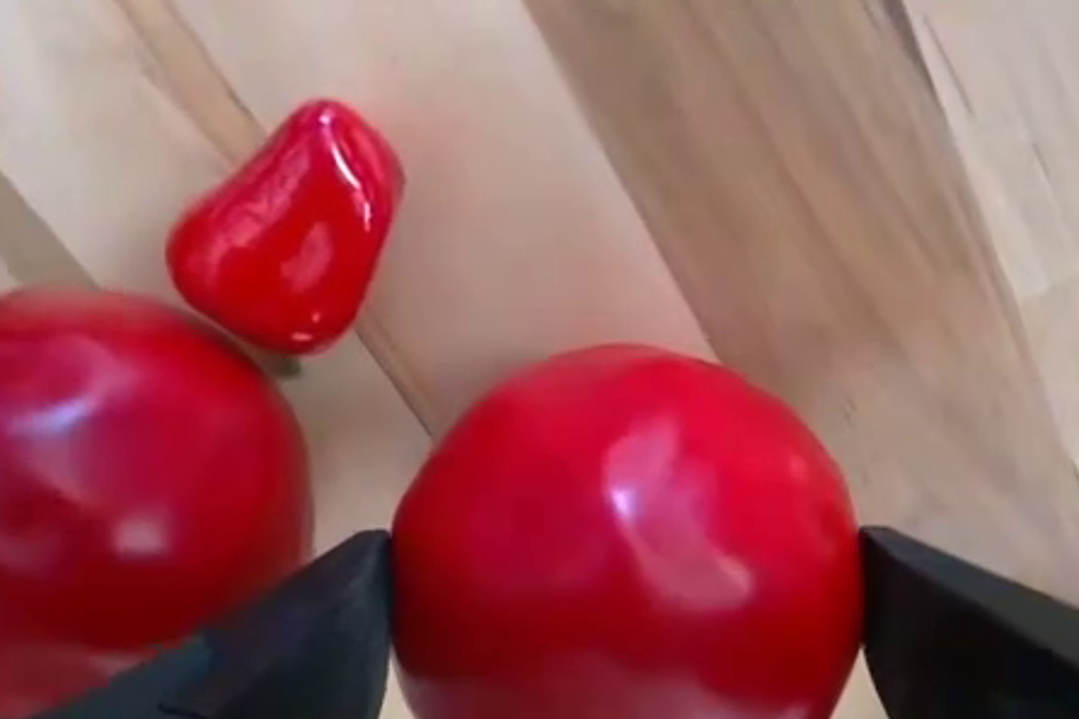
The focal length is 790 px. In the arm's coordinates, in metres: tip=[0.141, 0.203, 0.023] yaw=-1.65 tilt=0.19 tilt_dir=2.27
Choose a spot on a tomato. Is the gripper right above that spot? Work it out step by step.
Tomato: at (627, 562)
Going straight down, the gripper lands at: (637, 563)
Offset right in the image ≈ -0.001 m
Offset up in the image ≈ 0.013 m
Image right, in the arm's axes = (cos(yaw), sin(yaw)) = (cos(-1.65), sin(-1.65)) = (-0.079, -0.997)
Image up, in the arm's axes = (-sin(yaw), cos(yaw)) = (0.997, -0.079)
Move = offset right × image right + offset up × image up = -0.001 × (-0.079, -0.997) + 0.013 × (0.997, -0.079) = (0.013, 0.000) m
New position = tip + move = (0.141, 0.203) + (0.013, 0.000) = (0.154, 0.203) m
Length of the move = √(0.013² + 0.000²) = 0.013 m
Lined up (within 0.02 m)? 0.013 < 0.02, so yes
